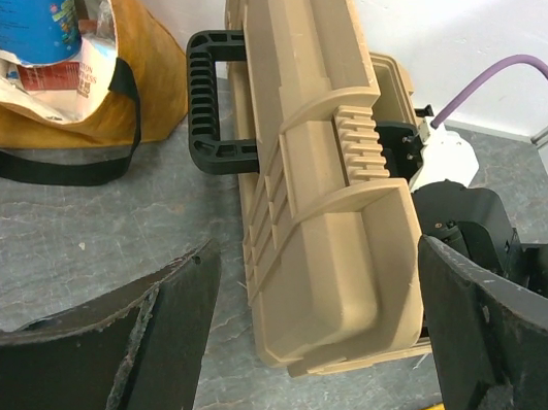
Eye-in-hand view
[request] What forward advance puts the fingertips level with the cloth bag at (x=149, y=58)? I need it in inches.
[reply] approx. 12.8 in
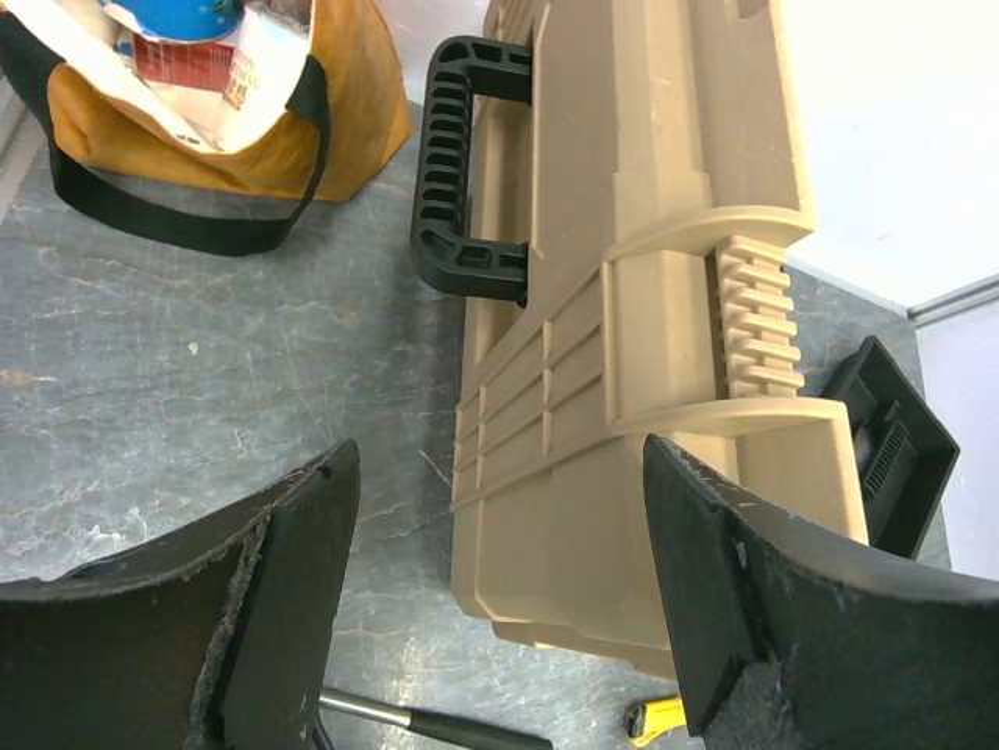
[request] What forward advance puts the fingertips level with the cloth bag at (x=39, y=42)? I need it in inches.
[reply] approx. 9.9 in
